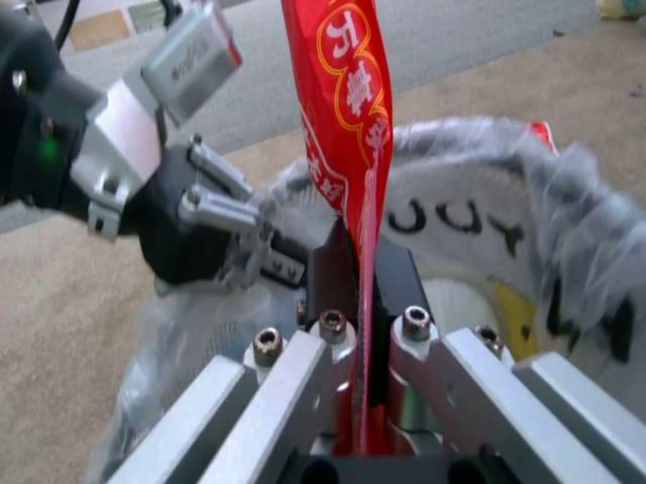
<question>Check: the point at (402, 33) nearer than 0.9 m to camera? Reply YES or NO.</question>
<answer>NO</answer>
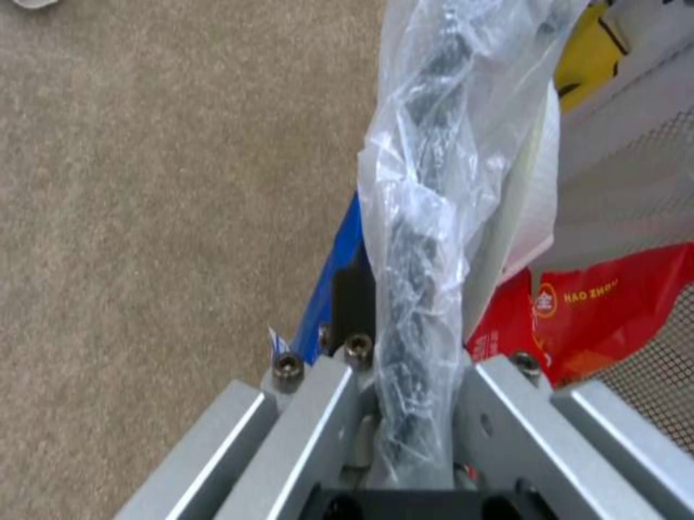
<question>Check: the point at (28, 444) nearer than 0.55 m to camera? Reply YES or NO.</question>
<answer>YES</answer>
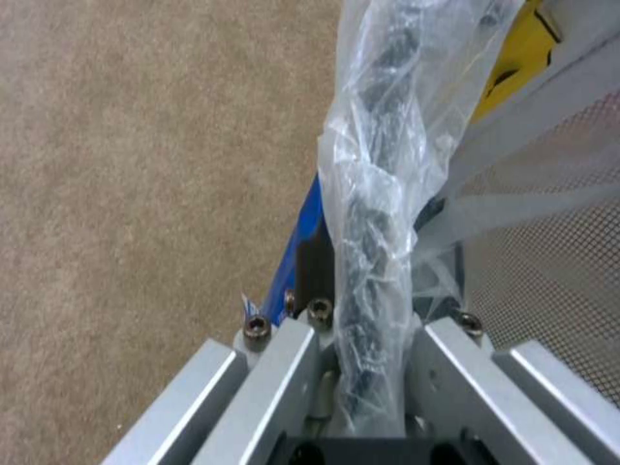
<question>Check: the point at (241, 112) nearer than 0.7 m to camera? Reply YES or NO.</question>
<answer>YES</answer>
